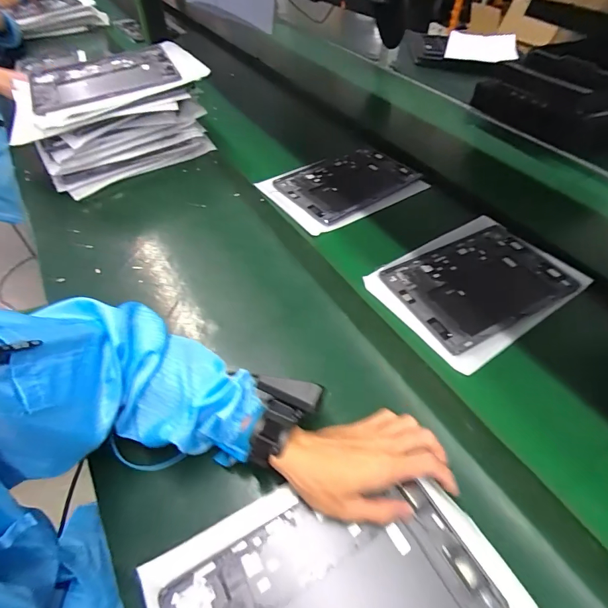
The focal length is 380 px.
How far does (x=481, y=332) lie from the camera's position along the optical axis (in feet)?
1.663

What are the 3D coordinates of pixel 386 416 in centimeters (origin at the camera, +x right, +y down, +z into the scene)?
(8.8, 12.0, 40.2)

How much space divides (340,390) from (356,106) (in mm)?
959

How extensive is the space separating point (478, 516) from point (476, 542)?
27 millimetres

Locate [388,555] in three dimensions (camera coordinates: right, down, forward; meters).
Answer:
(0.077, 0.230, 0.346)

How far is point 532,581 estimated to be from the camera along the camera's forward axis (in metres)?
0.333

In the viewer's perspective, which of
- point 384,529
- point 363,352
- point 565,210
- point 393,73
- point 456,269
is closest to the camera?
point 384,529

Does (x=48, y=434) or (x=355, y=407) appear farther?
(x=355, y=407)

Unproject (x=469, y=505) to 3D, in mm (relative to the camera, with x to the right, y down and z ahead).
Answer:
(164, 199, 375)

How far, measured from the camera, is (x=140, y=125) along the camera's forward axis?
0.718m

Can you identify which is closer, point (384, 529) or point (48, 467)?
point (48, 467)

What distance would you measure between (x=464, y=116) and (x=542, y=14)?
24.2 cm

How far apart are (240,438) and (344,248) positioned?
36.4 centimetres

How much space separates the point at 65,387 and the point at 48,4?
1896 millimetres

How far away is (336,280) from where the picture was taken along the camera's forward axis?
1.884ft

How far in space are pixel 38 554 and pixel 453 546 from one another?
1.216ft

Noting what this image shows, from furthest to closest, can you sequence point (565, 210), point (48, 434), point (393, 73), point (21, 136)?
point (393, 73), point (565, 210), point (21, 136), point (48, 434)

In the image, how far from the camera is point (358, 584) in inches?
13.16

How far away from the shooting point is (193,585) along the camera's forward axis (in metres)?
0.335

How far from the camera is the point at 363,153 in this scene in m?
0.835

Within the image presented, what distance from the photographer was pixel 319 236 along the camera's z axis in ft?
2.106

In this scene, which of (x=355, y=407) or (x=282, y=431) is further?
(x=355, y=407)

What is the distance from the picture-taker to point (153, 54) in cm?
76.4
